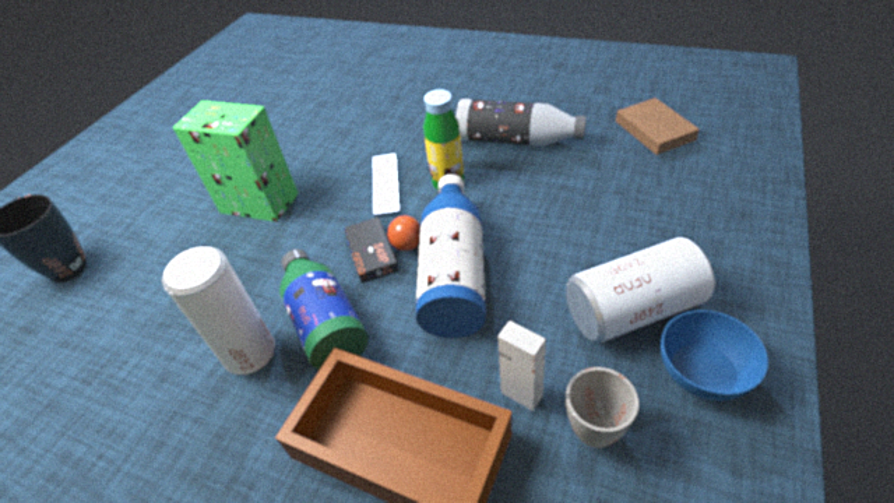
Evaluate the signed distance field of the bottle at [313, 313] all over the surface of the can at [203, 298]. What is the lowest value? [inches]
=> around 1 in
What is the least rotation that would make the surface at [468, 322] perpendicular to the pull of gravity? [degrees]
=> around 90°
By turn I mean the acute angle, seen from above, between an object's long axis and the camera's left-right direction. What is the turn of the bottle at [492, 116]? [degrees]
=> around 15°
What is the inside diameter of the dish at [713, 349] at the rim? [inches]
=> around 3 in
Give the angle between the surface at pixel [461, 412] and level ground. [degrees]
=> around 89°
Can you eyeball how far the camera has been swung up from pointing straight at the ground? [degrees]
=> around 44°
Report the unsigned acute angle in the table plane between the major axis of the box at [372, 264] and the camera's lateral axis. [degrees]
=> around 71°
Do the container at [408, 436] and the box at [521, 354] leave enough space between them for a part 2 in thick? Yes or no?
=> no
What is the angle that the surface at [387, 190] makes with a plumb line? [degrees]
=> around 90°
